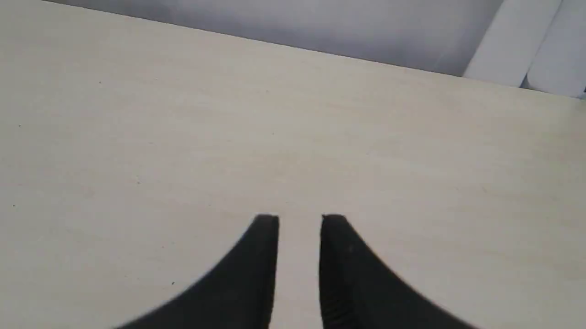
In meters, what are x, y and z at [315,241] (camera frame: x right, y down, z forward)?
(0.018, 0.072, 0.339)

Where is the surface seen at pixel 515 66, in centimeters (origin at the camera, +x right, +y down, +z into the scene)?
(37.3, -15.0, 69.3)

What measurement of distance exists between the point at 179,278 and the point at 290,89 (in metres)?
0.326

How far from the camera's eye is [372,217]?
0.375 meters

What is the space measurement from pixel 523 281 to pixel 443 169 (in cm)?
15.0

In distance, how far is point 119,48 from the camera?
55.9 centimetres

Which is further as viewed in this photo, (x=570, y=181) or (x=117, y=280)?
(x=570, y=181)

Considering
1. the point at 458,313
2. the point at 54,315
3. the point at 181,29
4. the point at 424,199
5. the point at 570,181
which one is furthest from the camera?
the point at 181,29

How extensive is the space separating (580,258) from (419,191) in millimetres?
155

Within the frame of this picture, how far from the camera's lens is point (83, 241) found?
0.299 meters

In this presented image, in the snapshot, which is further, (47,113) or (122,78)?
(122,78)

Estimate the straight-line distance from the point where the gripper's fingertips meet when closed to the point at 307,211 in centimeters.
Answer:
24.7

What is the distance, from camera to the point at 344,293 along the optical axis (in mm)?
79

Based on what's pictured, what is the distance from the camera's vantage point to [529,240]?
389mm

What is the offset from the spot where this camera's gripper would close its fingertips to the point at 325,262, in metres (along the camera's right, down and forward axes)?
(0.006, 0.001, -0.014)

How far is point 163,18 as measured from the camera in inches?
27.37

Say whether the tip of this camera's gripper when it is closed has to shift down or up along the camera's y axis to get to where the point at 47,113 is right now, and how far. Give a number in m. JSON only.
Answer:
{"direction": "up", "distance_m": 0.068}

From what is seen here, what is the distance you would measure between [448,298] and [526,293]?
0.073 meters

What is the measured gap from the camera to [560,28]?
2.123ft

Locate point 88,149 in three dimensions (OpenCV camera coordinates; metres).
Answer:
(-0.190, -0.005, 0.382)

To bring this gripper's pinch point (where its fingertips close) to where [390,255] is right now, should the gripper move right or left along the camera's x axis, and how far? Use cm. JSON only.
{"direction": "right", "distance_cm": 7.8}

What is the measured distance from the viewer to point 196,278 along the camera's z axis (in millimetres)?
291

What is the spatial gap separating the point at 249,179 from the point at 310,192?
0.059m

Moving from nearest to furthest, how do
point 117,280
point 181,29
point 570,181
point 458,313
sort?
1. point 117,280
2. point 458,313
3. point 570,181
4. point 181,29

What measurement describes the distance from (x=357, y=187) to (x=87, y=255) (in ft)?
0.797

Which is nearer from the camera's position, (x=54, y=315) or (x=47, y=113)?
(x=54, y=315)

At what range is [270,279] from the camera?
9.9 cm
